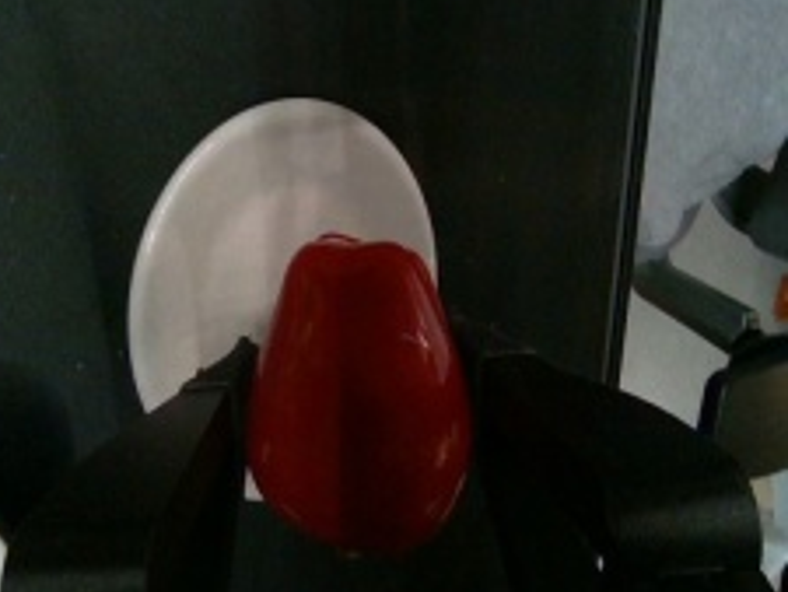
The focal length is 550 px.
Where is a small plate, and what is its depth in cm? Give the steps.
Location: (271, 236)
Edges: (132, 291), (405, 164)
Apparent span = √((405 − 132)² + (291 − 164)²) = 301 px
Actual span ≈ 9.4 cm
Distance = focal length × actual span ÷ apparent span = 550 × 9.4 ÷ 301 = 17.2 cm
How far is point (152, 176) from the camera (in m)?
0.170
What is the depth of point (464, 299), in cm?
23.2
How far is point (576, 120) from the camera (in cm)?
23.2
